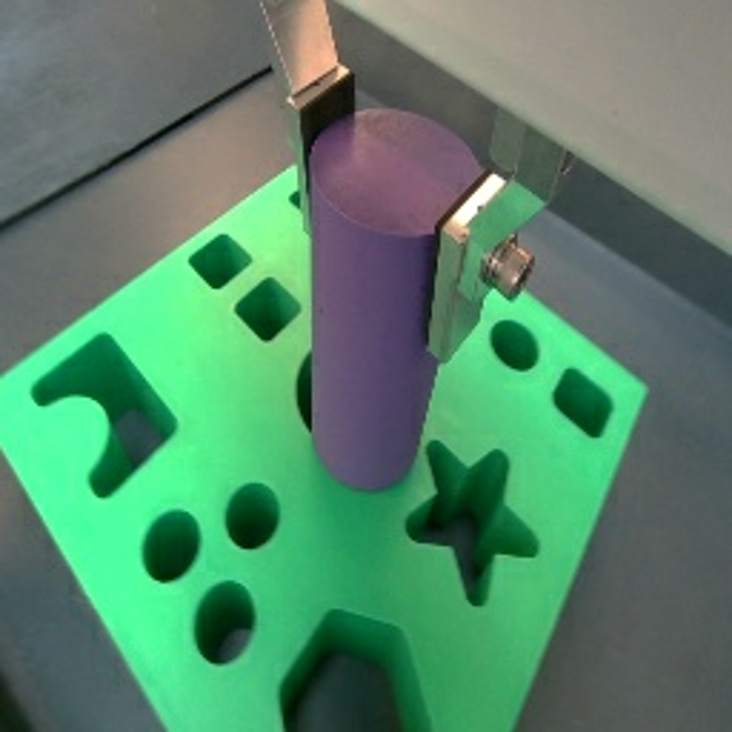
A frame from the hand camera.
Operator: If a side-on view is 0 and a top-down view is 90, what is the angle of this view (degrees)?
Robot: 51
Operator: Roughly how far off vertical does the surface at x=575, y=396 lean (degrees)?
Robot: 5
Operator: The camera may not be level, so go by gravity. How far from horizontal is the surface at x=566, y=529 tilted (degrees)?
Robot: 1
